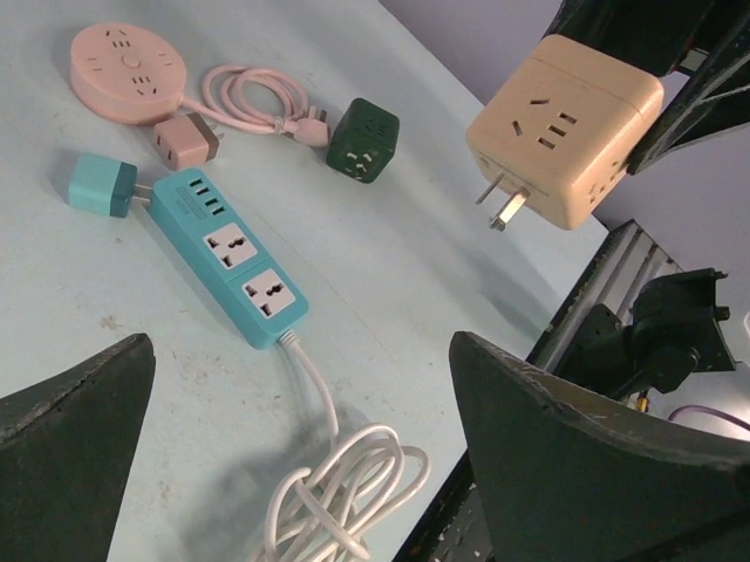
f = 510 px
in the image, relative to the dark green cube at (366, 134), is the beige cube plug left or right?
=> Right.
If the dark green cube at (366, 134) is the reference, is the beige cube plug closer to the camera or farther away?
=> Closer.
